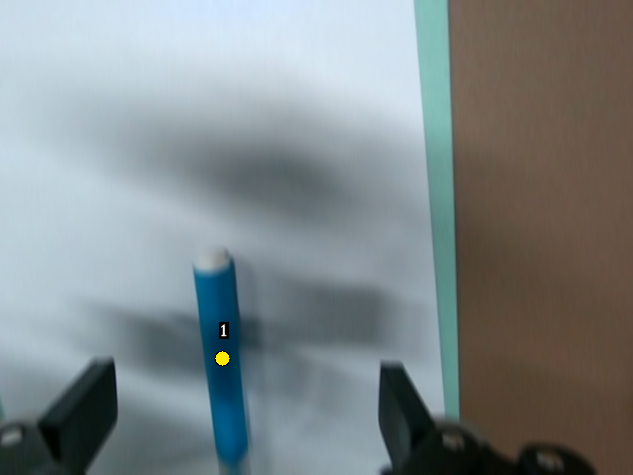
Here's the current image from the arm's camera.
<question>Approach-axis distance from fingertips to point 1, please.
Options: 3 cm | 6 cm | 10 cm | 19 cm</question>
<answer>3 cm</answer>
